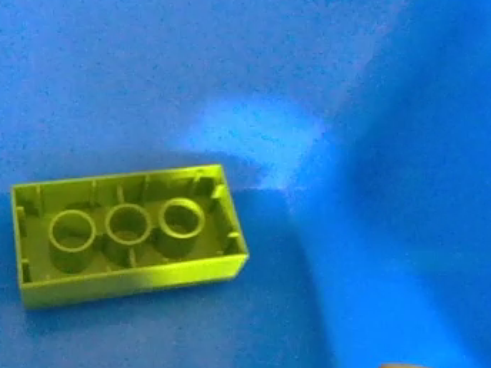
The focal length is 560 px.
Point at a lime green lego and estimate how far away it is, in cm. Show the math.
Location: (94, 237)
Edge pixels: (123, 174), (135, 291)
Size in the image = sqrt((135 - 123)^2 + (291 - 174)^2) = 118 px
Physical size ≈ 3.4 cm
Distance = focal length * physical size / size in the image = 560 * 3.4 / 118 = 16.1 cm
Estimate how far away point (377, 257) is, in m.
0.15
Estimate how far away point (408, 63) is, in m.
0.13
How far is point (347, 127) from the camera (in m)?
0.16
